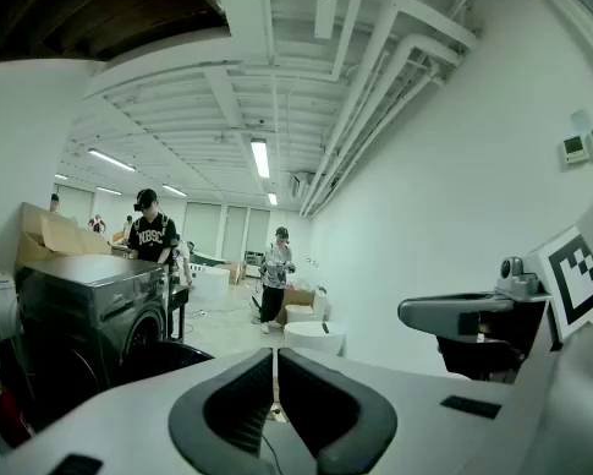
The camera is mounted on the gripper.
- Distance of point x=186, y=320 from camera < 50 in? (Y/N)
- N
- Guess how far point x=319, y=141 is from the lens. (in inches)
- 100.1 in
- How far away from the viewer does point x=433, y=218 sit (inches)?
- 43.3 in
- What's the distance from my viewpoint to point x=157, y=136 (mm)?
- 2442 mm
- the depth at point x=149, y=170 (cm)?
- 389.9 cm
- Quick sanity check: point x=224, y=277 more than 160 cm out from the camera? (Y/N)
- Y
